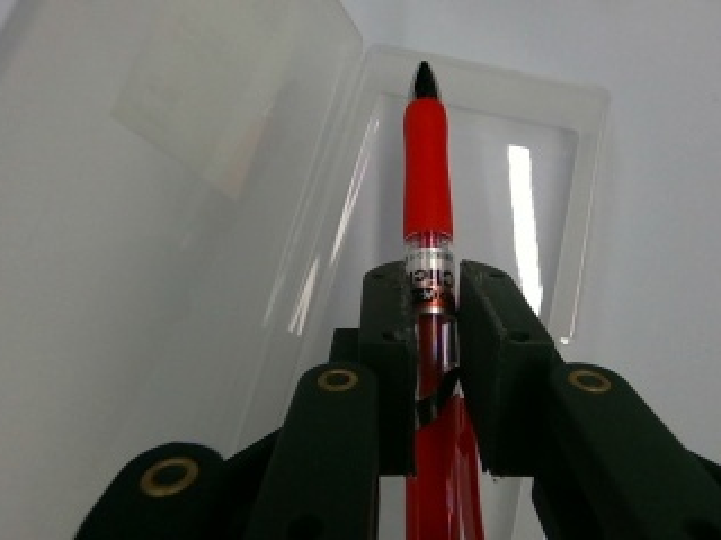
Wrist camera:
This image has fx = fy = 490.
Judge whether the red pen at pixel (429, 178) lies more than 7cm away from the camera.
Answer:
Yes.
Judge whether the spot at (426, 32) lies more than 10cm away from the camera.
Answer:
Yes.
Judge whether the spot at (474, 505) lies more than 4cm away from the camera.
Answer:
Yes.
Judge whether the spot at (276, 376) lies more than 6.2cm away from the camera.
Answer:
Yes.
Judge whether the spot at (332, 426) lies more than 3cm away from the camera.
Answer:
Yes.
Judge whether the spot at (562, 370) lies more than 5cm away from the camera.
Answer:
Yes.
